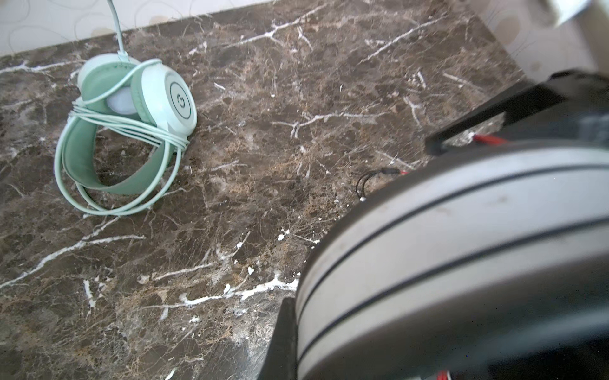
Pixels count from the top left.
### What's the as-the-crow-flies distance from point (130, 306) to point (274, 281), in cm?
19.8 centimetres.

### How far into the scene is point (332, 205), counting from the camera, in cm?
35.1 centimetres.

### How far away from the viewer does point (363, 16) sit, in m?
0.490 metres.

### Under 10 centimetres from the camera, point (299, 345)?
Yes.

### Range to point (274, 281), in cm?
31.2 centimetres.

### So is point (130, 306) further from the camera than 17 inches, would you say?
No.

